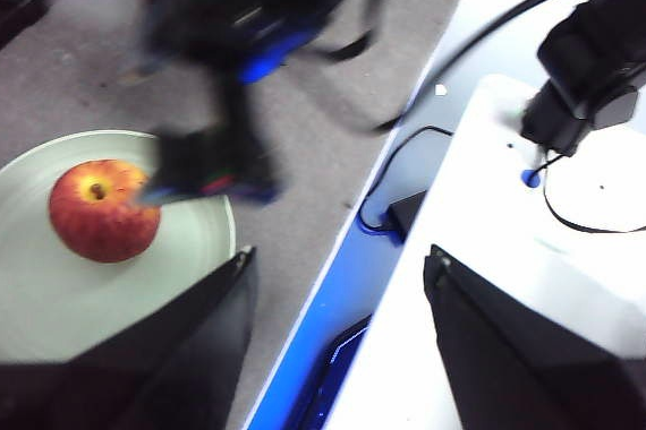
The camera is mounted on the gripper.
How much more must the gripper move forward for its fingers to be level with the apple? I need it in cm. Round it.
Answer: 21 cm
Robot, how far up or down in your own frame do you need to shift to line up with the plate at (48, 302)? I need it in cm. Round it.
Answer: 16 cm down
Given the gripper's current pointing direction, how far ahead of the fingertips is the plate? I need it in cm. Round it.
Answer: 22 cm
Should you shift left or right to be lined up with the plate?
Answer: left
Sideways move to line up with the apple, please. I need it in cm. Round it.
Answer: 17 cm left
